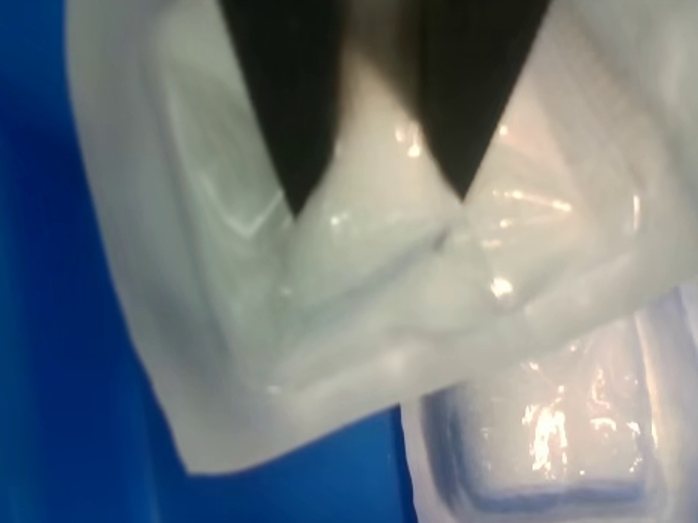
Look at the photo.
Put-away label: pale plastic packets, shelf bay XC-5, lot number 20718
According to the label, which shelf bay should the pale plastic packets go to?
They should go to shelf bay XC-5.
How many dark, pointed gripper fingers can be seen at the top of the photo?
Two fingers
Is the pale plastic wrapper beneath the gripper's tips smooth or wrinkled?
Wrinkled
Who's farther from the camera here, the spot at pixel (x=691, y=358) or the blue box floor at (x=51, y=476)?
The spot at pixel (x=691, y=358)
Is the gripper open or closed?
Open, tips apart
